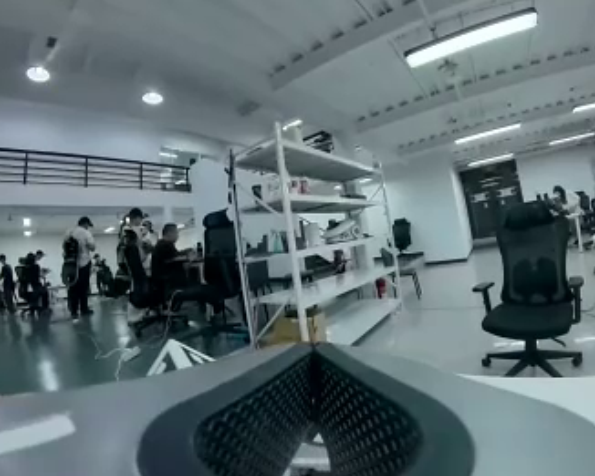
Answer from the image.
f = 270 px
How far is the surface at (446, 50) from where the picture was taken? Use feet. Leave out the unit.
4.6
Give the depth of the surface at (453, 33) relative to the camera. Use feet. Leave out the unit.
4.2
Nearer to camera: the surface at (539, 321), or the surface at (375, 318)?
surface at (539, 321)
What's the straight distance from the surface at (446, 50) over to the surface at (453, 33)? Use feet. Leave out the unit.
0.4
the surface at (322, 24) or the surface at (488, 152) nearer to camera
surface at (322, 24)
